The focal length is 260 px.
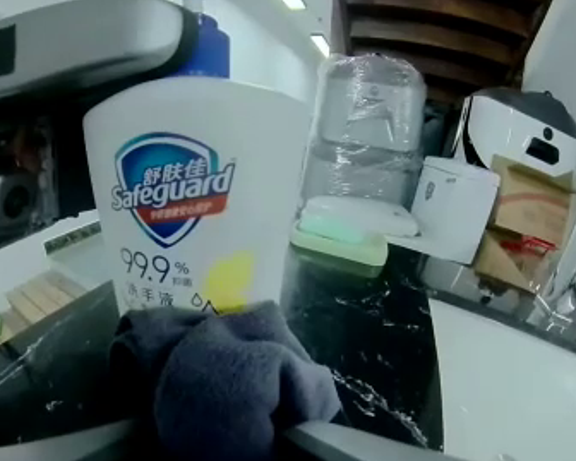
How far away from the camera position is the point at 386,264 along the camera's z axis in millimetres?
328

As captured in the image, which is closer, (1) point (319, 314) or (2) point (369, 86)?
(1) point (319, 314)

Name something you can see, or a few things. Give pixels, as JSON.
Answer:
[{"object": "dark grey cloth", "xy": [218, 383]}, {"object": "white soap dispenser", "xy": [192, 204]}]

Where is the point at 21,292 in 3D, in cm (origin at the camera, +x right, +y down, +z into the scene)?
(-159.2, 29.9, 101.9)

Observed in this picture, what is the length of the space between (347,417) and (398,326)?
0.359 feet

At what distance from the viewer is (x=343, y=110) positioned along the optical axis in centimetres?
124.5

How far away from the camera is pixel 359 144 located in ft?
4.147

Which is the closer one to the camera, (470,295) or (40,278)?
(470,295)

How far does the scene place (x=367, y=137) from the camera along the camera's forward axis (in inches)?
48.85

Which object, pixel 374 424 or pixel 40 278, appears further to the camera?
pixel 40 278

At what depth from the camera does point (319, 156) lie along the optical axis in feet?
4.412

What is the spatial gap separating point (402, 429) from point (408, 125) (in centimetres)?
131.7

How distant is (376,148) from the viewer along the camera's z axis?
1.241 metres

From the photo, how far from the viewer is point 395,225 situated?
0.924 m

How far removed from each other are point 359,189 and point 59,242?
204.0 cm

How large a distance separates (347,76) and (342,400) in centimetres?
136.6

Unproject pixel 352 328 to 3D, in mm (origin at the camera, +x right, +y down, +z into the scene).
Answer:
(54, 77, 201)

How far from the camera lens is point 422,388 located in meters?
0.151
